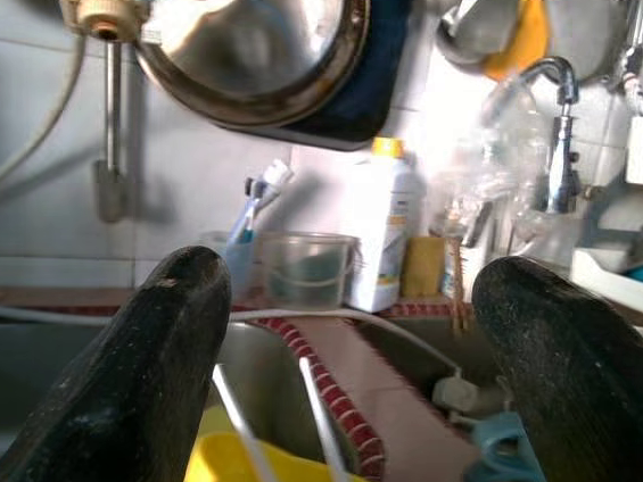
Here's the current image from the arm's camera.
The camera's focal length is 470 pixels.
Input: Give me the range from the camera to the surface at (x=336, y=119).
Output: About 22.8 in
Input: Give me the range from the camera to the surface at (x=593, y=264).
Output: About 27.7 in
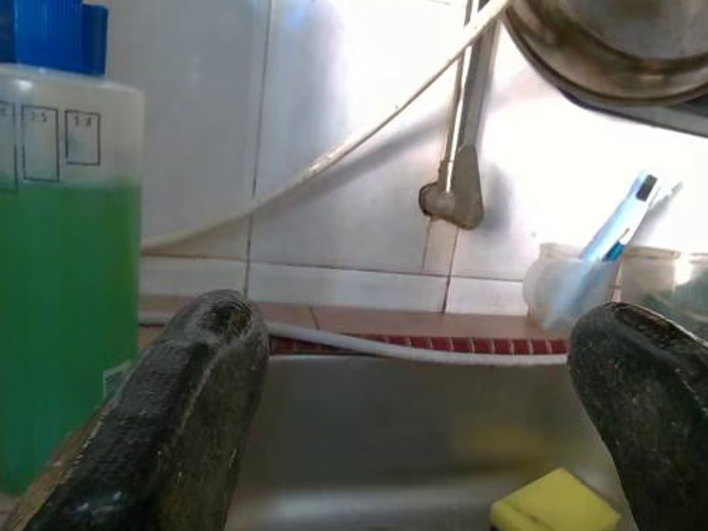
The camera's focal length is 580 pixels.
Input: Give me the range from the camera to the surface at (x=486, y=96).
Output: About 19.7 in
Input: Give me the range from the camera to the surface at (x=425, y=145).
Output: About 19.7 in
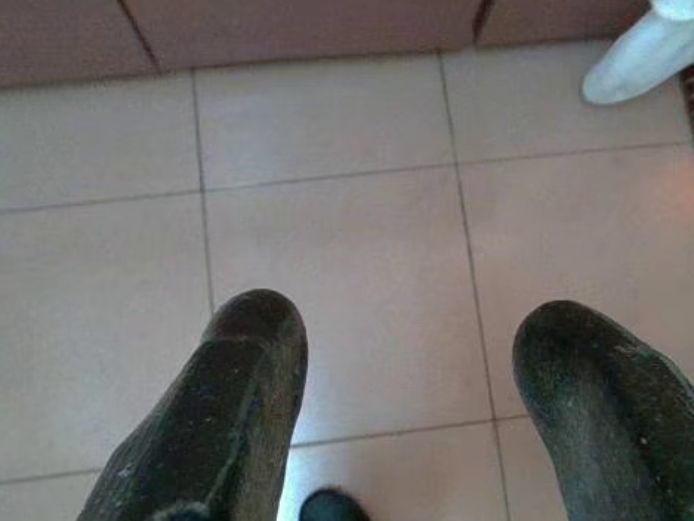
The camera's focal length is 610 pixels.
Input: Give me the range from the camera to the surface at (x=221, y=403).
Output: About 2.6 in
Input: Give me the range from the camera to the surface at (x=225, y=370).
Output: About 2.8 in
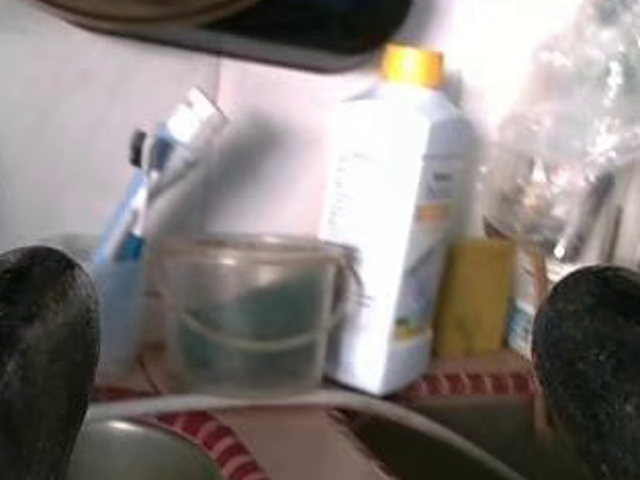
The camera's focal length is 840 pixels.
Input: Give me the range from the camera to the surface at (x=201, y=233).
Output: About 22.3 in
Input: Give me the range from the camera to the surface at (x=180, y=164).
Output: About 18.4 in
